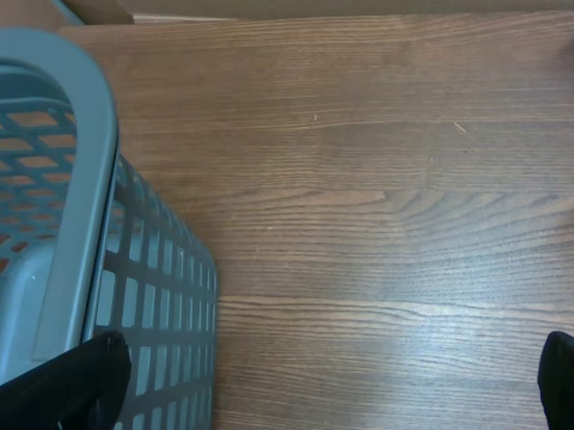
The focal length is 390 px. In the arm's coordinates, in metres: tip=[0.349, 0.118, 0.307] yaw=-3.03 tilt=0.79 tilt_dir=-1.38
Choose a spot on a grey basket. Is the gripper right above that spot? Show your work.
Grey basket: at (78, 262)
Going straight down, the gripper lands at: (352, 351)
Gap right in the picture ≈ -0.099 m
Gap up in the picture ≈ 0.031 m
Picture right, in the arm's axes = (cos(yaw), sin(yaw)) = (cos(-3.03), sin(-3.03)) = (-0.994, -0.111)
Picture up, in the arm's axes = (-sin(yaw), cos(yaw)) = (0.111, -0.994)
Move = gap right × picture right + gap up × picture up = -0.099 × (-0.994, -0.111) + 0.031 × (0.111, -0.994) = (0.102, -0.020) m
Goal = tip + move = (0.349, 0.118) + (0.102, -0.020) = (0.451, 0.098) m
Length of the move = √(0.102² + (-0.020)²) = 0.104 m
Lined up (within 0.02 m)? 0.104 ≥ 0.02, so no
